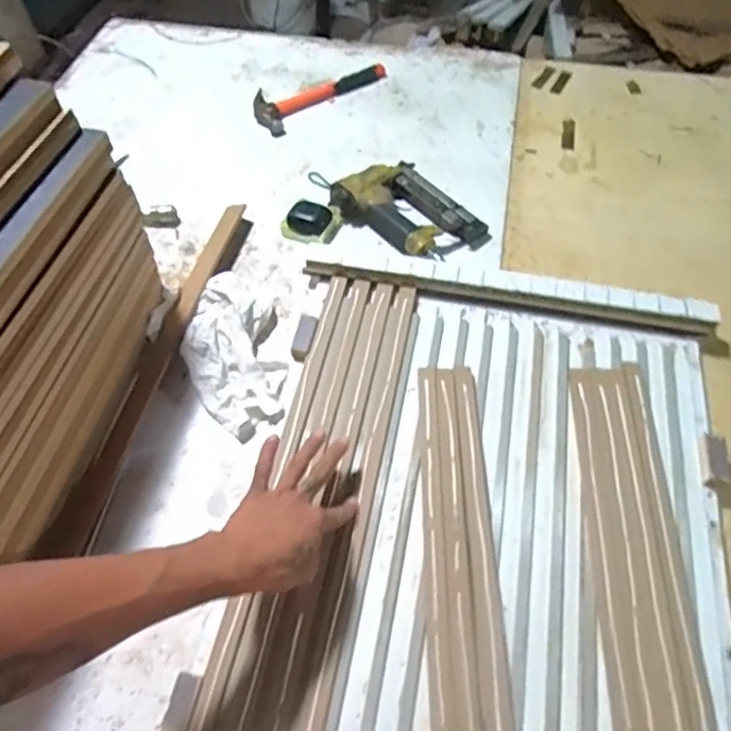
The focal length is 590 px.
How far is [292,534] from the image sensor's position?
19.20 inches

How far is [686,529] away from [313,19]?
7.314ft

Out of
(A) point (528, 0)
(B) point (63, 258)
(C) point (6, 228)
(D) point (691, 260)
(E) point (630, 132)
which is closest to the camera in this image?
(C) point (6, 228)

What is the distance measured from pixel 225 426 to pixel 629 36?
1871mm

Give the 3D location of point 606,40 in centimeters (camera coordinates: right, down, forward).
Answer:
(75.1, -101.3, 185.6)

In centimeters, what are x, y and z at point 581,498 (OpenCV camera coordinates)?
(22.0, 13.6, 60.5)

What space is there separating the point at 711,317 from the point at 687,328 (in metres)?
0.03

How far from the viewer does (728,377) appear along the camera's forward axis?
2.343 ft

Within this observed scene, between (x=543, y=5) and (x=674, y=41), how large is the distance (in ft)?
1.52

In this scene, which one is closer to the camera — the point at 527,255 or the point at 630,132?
the point at 527,255

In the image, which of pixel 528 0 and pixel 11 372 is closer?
pixel 11 372

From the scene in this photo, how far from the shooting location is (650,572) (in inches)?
22.14

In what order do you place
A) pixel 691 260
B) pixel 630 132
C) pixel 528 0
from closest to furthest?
pixel 691 260 → pixel 630 132 → pixel 528 0

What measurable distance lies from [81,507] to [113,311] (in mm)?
208

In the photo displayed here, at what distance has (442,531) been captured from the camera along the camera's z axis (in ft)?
1.91

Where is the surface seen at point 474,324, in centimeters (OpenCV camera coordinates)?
(13.5, -5.1, 73.7)

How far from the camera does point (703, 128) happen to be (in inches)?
38.32

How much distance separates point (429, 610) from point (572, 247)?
539 millimetres

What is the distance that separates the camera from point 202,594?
42.9 cm

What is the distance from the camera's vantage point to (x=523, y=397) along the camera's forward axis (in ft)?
2.21

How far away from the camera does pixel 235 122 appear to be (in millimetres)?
973

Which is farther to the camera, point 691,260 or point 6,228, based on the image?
point 691,260

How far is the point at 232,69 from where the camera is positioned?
1.06 metres
